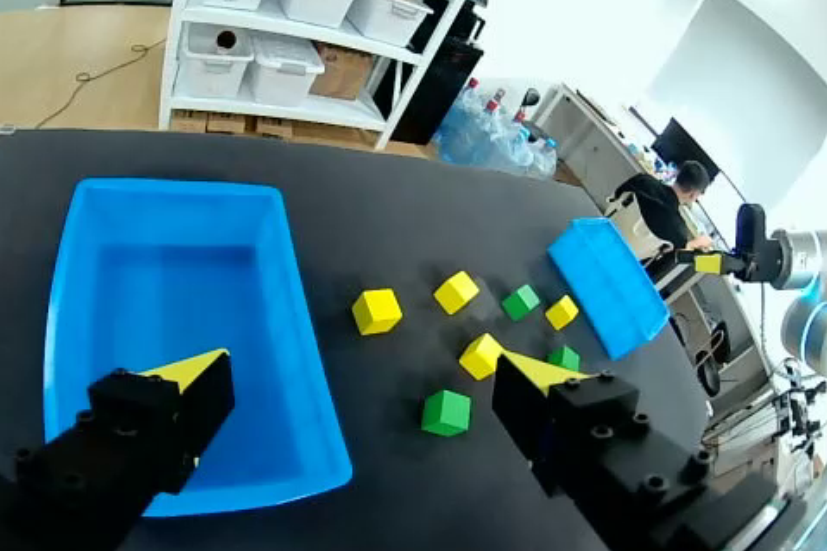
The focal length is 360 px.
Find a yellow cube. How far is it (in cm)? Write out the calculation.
Pixel: (377, 311)
Edge pixels: (354, 319), (398, 302)
Size in pixels = √((398 − 354)² + (319 − 302)²) = 47 px
True size ≈ 4.1 cm
Depth = focal length × true size / size in pixels = 360 × 4.1 / 47 = 31.4 cm
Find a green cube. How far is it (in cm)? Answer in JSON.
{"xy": [446, 413], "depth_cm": 25.9}
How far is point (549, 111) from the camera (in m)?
2.785
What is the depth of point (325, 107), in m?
1.693
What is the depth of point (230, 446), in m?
0.208
